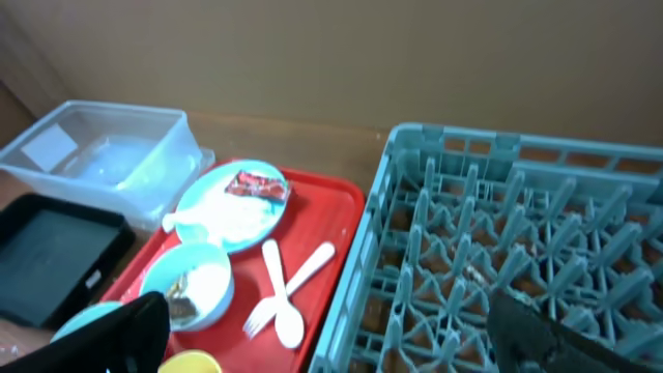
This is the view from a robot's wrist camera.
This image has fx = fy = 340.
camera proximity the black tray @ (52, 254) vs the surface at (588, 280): surface at (588, 280)
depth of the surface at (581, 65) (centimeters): 43
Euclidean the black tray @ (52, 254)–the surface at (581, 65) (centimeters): 83
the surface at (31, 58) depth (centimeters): 80
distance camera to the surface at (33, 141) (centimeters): 62
